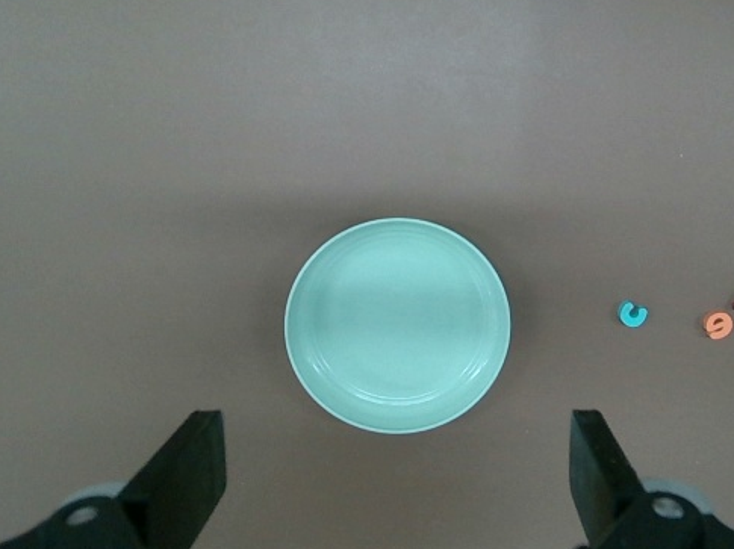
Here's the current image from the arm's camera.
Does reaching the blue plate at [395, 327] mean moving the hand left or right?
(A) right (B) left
B
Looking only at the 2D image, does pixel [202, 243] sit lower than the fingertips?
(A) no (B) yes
A
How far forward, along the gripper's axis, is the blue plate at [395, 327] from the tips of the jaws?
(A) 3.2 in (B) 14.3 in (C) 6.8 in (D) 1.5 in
B
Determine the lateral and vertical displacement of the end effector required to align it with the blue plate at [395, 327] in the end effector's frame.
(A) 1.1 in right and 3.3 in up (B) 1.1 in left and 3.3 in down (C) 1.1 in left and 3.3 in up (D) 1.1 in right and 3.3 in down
B
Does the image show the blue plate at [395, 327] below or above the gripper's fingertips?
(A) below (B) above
B
